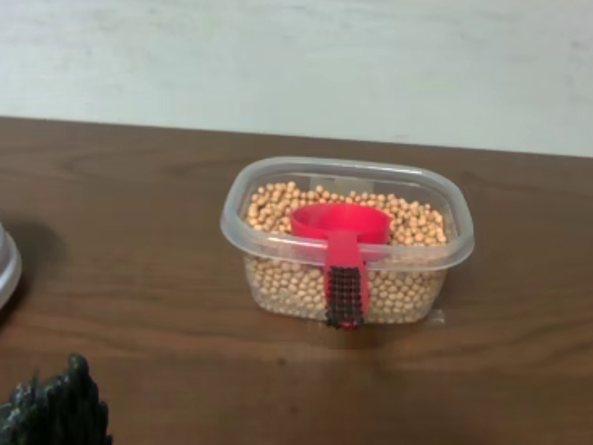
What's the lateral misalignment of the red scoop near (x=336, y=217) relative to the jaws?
Left: 1.2 centimetres.
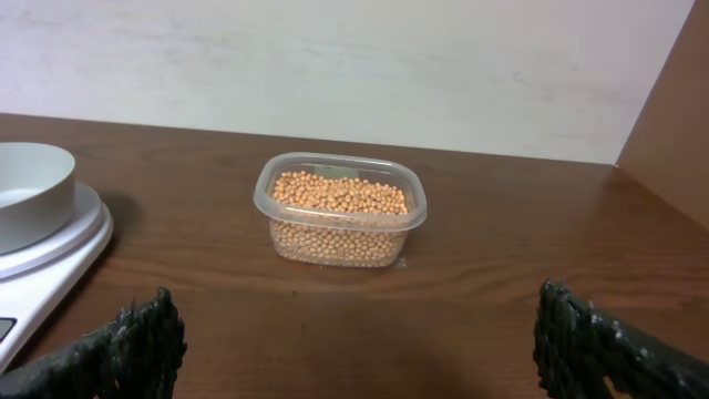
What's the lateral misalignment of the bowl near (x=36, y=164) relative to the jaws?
Left: 28.3 centimetres.
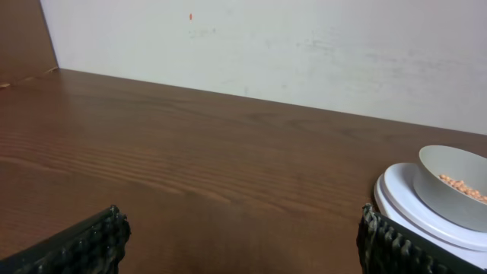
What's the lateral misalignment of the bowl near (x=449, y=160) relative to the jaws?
Right: 28.1 centimetres.
